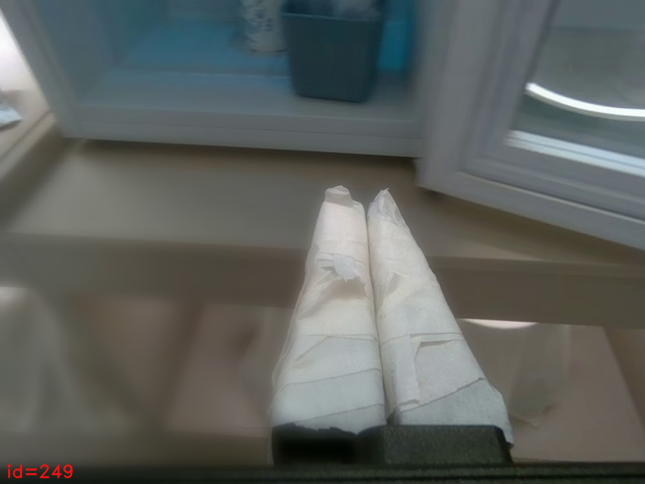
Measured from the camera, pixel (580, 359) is 80.7 cm away.
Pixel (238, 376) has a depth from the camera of 79.7 cm.
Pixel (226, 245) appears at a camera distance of 35.8 cm.
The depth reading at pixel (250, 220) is 37.5 cm.
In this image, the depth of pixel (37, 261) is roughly 40.4 cm.
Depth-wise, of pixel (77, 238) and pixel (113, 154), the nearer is pixel (77, 238).
